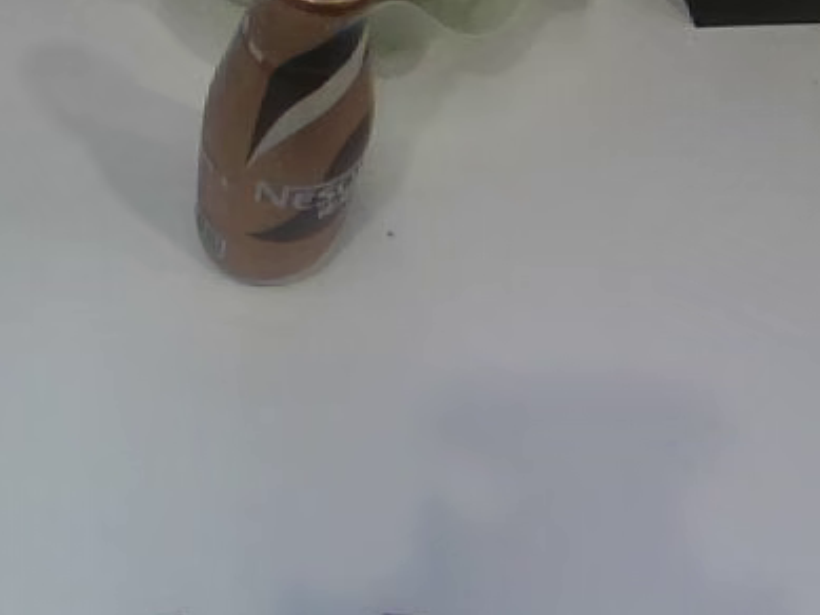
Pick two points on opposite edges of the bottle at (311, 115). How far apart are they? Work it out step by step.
Physical size ≈ 5.5 cm
Opposite edges: (206, 107), (372, 121)
Size in the image = √((372 - 206)² + (121 - 107)²) = 167 px
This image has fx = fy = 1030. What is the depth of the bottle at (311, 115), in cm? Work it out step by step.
Distance = focal length × physical size / size in the image = 1030 × 5.5 / 167 = 33.9 cm
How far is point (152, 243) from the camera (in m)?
0.41
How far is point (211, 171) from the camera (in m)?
0.36
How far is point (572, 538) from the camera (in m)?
0.38
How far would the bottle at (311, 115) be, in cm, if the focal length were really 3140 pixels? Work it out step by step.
Distance = focal length × physical size / size in the image = 3140 × 5.5 / 167 = 103.4 cm
